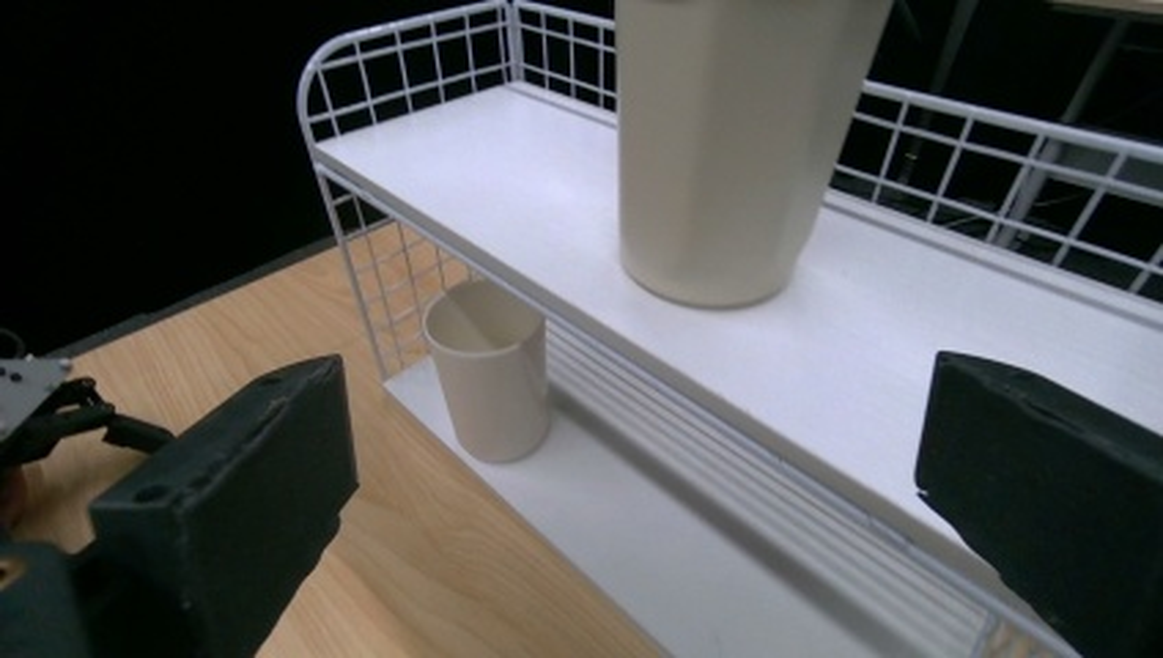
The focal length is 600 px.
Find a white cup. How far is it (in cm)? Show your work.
Location: (481, 324)
Opposite edges: (470, 281), (523, 454)
Apparent size = √((523 − 470)² + (454 − 281)²) = 181 px
Real size ≈ 11.6 cm
Depth = focal length × real size ÷ apparent size = 600 × 11.6 ÷ 181 = 38.5 cm
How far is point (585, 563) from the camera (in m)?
0.342
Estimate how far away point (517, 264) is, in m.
0.242
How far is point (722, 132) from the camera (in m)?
0.174
